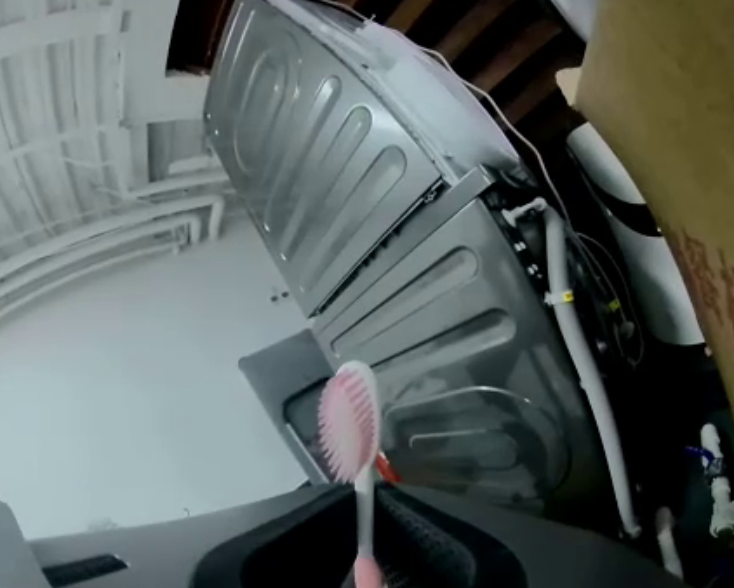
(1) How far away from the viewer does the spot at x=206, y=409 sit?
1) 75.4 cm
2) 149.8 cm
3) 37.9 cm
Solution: 2
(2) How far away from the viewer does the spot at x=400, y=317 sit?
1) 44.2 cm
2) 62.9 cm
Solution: 1
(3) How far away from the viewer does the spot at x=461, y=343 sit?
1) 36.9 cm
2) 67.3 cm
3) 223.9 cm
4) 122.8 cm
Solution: 1
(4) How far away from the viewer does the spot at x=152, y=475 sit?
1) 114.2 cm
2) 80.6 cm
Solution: 1
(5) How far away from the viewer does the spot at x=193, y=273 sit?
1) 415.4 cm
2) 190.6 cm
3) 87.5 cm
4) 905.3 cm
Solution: 2
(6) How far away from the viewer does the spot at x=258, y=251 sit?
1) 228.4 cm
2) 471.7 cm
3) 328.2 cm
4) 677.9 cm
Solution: 1
